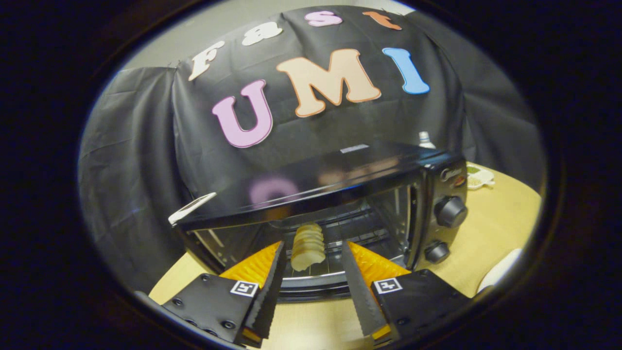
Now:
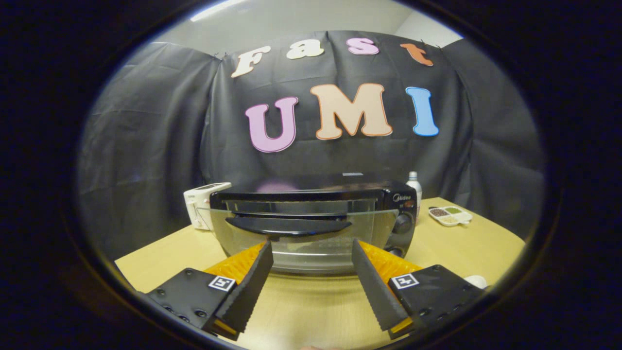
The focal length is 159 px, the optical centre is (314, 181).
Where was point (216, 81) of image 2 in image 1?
[175, 89]
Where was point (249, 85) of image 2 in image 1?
[209, 82]
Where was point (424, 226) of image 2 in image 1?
hidden
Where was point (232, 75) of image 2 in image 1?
[189, 78]
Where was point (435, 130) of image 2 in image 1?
[426, 87]
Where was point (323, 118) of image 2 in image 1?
[299, 93]
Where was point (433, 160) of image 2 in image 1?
[433, 118]
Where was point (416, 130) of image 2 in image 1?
[406, 89]
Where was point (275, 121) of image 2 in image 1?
[246, 110]
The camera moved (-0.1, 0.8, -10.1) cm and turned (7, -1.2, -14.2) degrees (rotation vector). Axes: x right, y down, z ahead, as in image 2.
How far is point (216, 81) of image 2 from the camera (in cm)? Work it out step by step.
Same point in image 1: (175, 89)
Lens distortion: too large to triangulate
Depth ≈ 71.6 cm
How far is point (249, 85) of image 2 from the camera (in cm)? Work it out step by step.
Same point in image 1: (209, 82)
Lens distortion: too large to triangulate
Depth ≈ 70.4 cm
